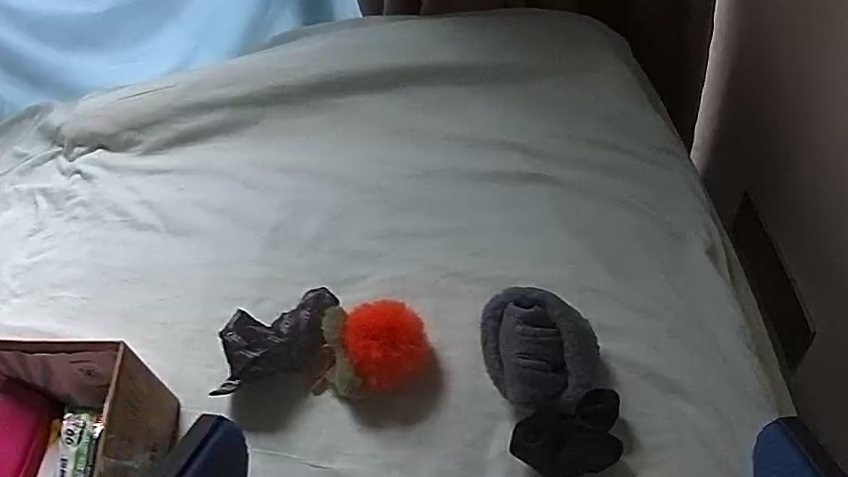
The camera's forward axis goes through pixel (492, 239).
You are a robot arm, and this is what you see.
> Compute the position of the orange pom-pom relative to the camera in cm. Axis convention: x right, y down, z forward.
(-8.2, 6.0, 43.1)
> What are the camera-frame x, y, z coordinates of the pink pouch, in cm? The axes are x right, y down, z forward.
(-43.0, 16.4, 38.8)
